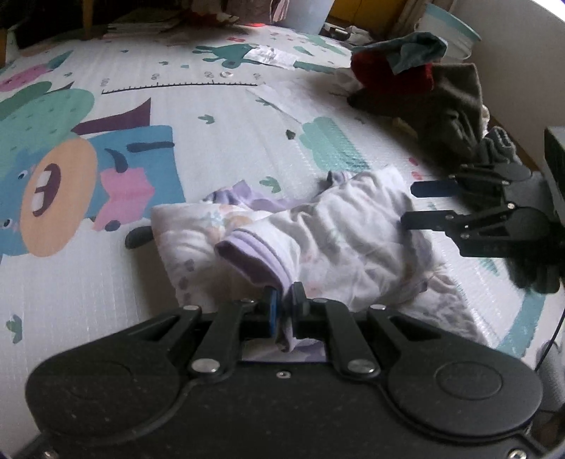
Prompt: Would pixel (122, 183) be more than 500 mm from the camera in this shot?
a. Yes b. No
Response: b

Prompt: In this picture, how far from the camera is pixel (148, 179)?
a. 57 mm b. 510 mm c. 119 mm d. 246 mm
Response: d

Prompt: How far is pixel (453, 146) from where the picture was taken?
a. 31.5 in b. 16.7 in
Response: b

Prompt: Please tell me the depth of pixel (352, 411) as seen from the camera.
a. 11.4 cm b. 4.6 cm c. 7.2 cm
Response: b

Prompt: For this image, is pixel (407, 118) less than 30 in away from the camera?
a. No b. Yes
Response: b

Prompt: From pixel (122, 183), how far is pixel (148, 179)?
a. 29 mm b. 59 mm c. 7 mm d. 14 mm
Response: a

